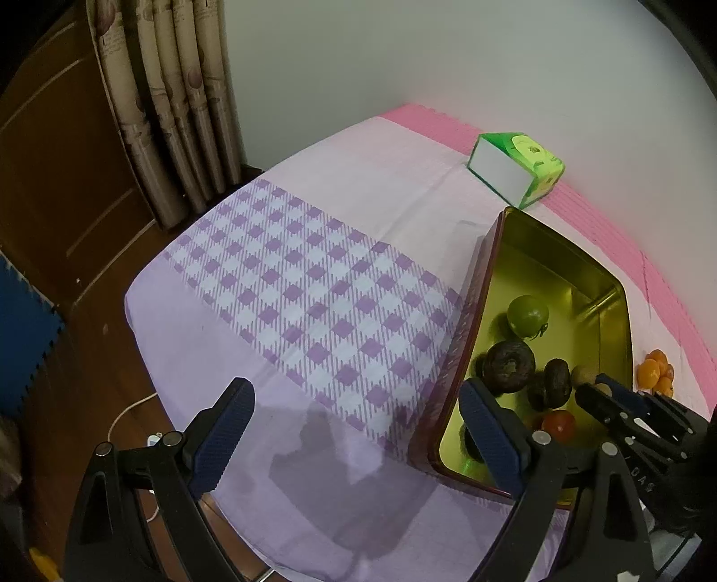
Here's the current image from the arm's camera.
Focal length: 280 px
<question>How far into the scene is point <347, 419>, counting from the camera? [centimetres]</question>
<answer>Approximately 17.0 cm.</answer>
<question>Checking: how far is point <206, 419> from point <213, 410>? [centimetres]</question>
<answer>Approximately 0.5 cm.</answer>
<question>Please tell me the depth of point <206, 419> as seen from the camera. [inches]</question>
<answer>Approximately 3.0 in.</answer>
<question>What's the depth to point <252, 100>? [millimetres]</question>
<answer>Approximately 665 mm.</answer>
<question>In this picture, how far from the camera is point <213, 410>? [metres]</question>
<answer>Approximately 0.080 m.</answer>
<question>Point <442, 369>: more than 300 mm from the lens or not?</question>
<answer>No.</answer>
